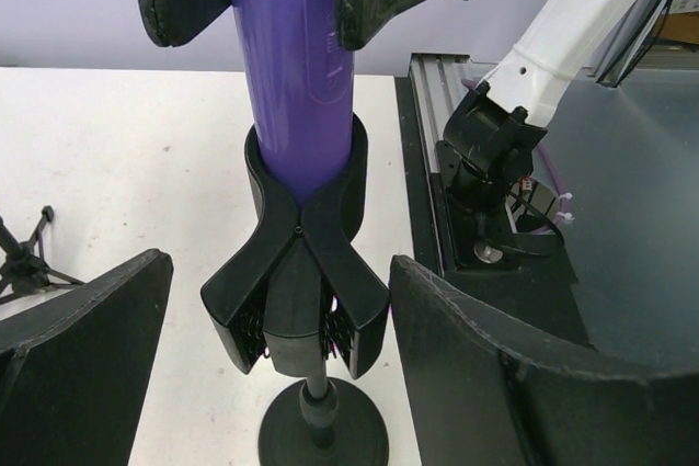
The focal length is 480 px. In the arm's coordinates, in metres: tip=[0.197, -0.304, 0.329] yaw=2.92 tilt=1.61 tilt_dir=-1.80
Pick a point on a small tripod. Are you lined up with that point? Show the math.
Small tripod: at (26, 273)
Where the gripper would land if it went straight down: (276, 262)
Error right in the image: about -0.255 m
Error up in the image: about 0.166 m, ignoring height (the point only appears below the landing spot because of the viewpoint)
Image right, in the arm's axes = (cos(yaw), sin(yaw)) = (cos(2.92), sin(2.92)) = (-0.976, 0.220)
Image up, in the arm's axes = (-sin(yaw), cos(yaw)) = (-0.220, -0.976)
Move = error right * image right + error up * image up = -0.255 * (-0.976, 0.220) + 0.166 * (-0.220, -0.976) = (0.212, -0.218) m
Target = tip + move = (0.197, -0.304) + (0.212, -0.218) = (0.409, -0.522) m
Distance to move = sqrt(0.212^2 + (-0.218)^2) = 0.304 m
Lined up (within 0.02 m)? 0.304 >= 0.02, so no
